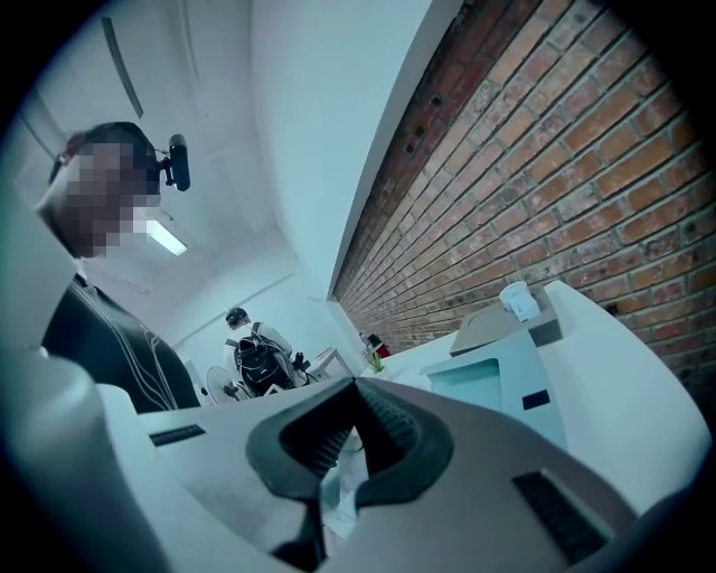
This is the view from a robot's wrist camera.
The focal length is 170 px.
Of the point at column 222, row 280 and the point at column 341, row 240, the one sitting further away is the point at column 222, row 280.
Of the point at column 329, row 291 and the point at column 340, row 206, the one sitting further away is the point at column 329, row 291.
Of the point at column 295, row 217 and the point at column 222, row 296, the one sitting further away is the point at column 222, row 296.
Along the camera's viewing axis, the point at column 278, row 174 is 137 centimetres out.
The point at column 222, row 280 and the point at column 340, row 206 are 275 centimetres apart.
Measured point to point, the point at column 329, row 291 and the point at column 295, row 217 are 100 centimetres apart.
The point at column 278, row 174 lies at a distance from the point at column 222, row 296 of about 217 centimetres.
